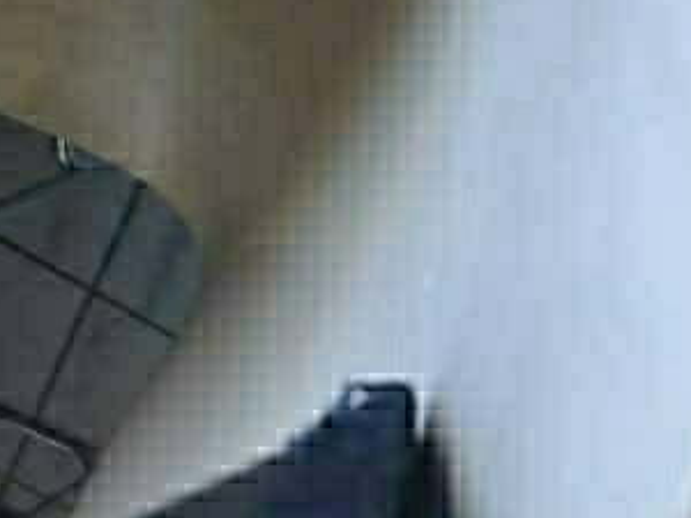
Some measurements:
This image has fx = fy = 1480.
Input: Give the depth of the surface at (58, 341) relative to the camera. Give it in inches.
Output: 45.4 in
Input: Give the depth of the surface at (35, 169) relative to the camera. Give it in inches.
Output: 41.6 in
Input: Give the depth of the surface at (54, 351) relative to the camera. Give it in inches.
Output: 45.7 in
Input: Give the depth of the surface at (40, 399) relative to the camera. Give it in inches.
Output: 47.1 in
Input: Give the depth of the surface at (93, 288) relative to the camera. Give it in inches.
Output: 43.7 in
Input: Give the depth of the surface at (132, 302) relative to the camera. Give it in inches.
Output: 43.7 in
